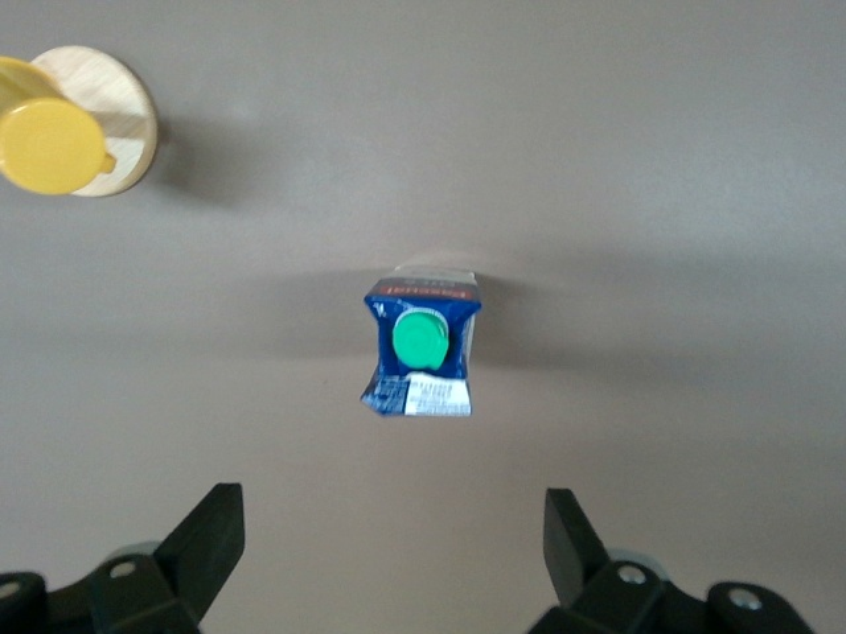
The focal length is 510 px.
### Which ways, and how much each, should the gripper shift so its fingertips land on the green cap at (421, 330)?
1 centimeter right, 5 centimeters up, 13 centimeters forward

